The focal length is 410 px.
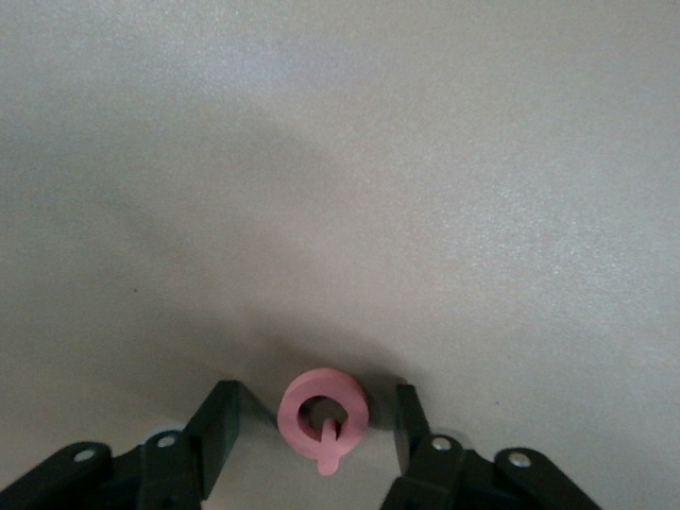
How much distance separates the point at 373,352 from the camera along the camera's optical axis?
0.487 feet

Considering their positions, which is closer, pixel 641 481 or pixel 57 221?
pixel 57 221

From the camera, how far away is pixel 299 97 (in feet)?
0.440

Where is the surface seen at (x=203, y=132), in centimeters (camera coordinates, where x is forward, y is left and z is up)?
(13.5, 4.6, 4.2)

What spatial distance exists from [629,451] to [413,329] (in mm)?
98

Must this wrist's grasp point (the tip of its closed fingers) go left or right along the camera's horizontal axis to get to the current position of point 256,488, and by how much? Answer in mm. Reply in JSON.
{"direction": "left", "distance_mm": 23}

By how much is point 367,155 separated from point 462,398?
0.095 m

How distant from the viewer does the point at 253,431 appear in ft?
0.501

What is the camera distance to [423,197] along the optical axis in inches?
5.52

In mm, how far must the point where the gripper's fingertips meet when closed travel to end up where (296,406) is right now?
26

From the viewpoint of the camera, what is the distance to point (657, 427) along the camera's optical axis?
0.155 meters

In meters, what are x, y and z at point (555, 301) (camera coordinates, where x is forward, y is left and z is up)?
(0.147, -0.076, -0.015)

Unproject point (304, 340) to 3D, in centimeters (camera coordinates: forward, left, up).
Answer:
(14.7, 1.4, -2.9)

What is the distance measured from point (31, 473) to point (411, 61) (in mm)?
155

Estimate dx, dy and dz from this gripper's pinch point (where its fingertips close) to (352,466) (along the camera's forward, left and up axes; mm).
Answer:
(-8, -14, -17)

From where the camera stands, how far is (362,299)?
14.5 cm

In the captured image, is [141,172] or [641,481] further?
[641,481]

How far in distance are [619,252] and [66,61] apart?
0.645 feet

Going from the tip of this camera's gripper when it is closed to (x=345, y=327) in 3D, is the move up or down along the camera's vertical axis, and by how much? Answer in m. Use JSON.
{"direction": "up", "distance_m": 0.038}

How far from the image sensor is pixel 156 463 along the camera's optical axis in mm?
103

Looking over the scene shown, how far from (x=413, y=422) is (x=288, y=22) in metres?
0.132

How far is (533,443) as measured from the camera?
155 millimetres

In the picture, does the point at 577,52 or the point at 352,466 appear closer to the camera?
the point at 577,52

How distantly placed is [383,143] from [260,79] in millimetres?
45

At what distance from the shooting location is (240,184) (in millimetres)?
138
